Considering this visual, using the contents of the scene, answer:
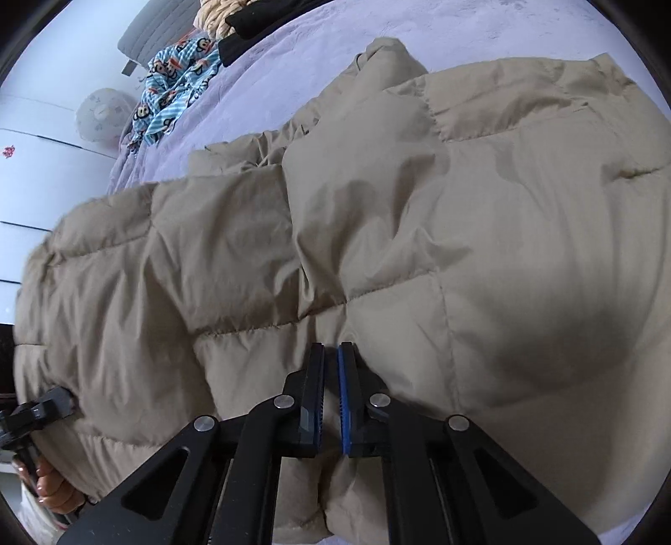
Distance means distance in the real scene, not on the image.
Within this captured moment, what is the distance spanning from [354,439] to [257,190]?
0.141 meters

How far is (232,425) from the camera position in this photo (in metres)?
0.071

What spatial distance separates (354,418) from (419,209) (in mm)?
85

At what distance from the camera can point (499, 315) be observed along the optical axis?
76mm

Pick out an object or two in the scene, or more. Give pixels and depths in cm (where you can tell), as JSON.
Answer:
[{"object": "padded grey headboard", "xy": [154, 29]}, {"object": "beige puffer jacket", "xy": [377, 234], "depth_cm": 10.9}]

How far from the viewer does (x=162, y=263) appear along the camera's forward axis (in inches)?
5.60

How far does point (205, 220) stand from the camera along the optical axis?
0.458 feet

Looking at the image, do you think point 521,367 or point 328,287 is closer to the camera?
point 521,367

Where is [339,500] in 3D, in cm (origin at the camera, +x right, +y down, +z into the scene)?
(0.5, 10.2, 9.0)

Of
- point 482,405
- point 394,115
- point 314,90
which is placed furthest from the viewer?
point 314,90

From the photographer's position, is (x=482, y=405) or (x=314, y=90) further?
(x=314, y=90)

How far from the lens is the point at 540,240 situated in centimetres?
6.8

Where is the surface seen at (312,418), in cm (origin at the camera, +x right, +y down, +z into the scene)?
(-0.5, 4.2, 7.4)

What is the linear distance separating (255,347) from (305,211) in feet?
0.249

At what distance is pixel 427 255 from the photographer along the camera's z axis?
94 mm

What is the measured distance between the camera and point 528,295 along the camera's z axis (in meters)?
0.069

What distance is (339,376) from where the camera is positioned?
0.346 feet

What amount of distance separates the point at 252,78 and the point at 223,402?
1.482 ft
